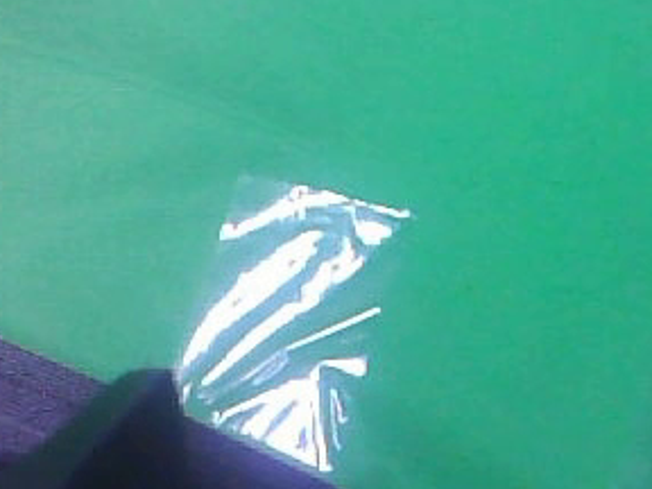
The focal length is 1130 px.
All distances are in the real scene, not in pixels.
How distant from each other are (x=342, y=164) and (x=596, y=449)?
0.116 metres

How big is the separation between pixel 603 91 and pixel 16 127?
19.0 cm

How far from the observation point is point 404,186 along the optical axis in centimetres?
35.3

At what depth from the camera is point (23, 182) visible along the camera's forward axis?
1.253ft

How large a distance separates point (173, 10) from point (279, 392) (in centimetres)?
12.9

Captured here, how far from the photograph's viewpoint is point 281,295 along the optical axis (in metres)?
0.358

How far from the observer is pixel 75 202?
1.236 ft

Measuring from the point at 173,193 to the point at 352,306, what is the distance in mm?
68

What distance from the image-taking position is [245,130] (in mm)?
366

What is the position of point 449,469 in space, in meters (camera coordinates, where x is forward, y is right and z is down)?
(0.340, 0.037, 0.066)

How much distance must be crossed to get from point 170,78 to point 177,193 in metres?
0.038

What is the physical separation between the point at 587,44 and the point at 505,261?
0.073m

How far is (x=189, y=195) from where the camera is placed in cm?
36.8

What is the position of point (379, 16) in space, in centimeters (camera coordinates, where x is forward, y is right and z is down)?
(36.0, 1.7, -7.3)

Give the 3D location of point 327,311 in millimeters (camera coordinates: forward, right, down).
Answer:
(354, 1, 20)

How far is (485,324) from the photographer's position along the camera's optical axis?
34.3 cm

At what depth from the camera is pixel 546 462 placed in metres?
0.334

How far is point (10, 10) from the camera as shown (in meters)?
0.391
